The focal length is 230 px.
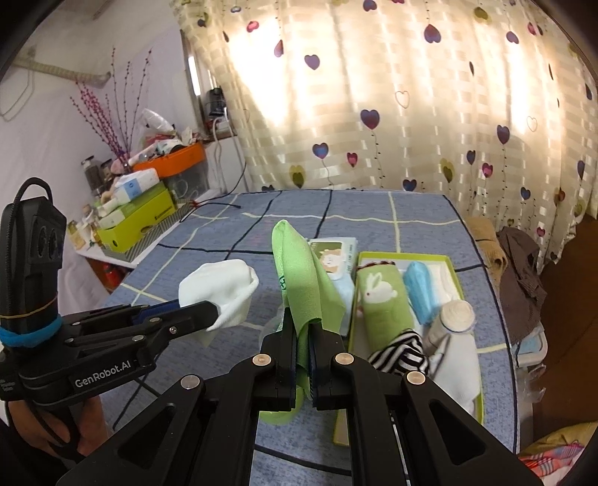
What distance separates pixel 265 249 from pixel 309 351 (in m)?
0.33

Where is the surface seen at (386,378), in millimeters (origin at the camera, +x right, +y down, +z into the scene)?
(31, 45, 70)

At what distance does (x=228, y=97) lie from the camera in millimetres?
494

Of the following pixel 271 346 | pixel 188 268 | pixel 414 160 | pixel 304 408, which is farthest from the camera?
pixel 414 160

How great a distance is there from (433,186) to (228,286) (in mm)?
631

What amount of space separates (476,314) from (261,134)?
63.6cm

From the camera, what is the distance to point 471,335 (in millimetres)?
152

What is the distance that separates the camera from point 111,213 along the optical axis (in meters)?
0.47

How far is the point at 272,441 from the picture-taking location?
0.16 meters

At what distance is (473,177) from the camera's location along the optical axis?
47.7 cm

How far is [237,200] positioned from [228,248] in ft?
0.80

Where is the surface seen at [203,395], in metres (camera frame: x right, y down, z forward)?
(-0.031, 0.047, 0.060)

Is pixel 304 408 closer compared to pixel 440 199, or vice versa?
pixel 304 408

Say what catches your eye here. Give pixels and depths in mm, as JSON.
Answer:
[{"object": "orange bin", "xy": [168, 165], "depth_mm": 588}, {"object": "green rabbit towel", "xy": [381, 299], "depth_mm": 227}, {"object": "folded green cloth", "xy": [303, 277], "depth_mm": 107}, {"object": "green-rimmed tray", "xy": [429, 257], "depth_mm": 294}, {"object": "striped cloth", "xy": [400, 355], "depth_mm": 172}, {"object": "blue roll", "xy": [421, 288], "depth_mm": 237}]

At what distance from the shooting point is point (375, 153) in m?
0.56

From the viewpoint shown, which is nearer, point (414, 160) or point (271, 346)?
point (271, 346)

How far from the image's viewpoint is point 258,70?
45.3 cm

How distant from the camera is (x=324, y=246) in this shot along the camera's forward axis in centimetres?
29.7
